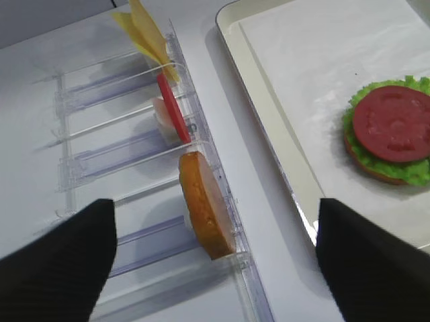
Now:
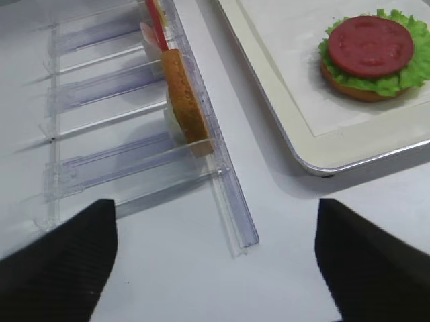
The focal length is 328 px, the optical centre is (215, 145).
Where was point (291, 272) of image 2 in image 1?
out of view
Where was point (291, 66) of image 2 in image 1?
[312, 135]
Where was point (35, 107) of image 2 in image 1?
[49, 179]
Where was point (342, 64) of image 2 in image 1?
[369, 148]
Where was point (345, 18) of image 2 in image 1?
[371, 86]
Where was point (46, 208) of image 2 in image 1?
hidden
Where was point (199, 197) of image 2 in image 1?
[222, 296]
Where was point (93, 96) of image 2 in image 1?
[107, 166]
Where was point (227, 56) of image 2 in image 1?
[243, 120]
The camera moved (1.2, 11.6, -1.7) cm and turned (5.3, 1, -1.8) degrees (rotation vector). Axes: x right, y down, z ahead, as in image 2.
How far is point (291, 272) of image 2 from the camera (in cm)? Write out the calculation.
Same point in image 1: out of view, so can't triangulate
Estimated depth ≈ 25.9 cm
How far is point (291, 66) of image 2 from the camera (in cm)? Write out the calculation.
Same point in image 1: (312, 135)
Lens distortion: small
Without the rotation = (312, 135) rotated by (-5.3, -1, 1.8) degrees = (306, 168)
Disparity in y = 168 - 66 = 102 px
Pixels from centre = 168 - 145 = 23 px
Depth = (focal length · move down - pixels from centre · move ahead) / disparity = (328 · 11.6 - 23 · (-1.7)) / 102 = (3804.8 - (-39.1)) / 102 = 3843.9 / 102 = 37.7 cm
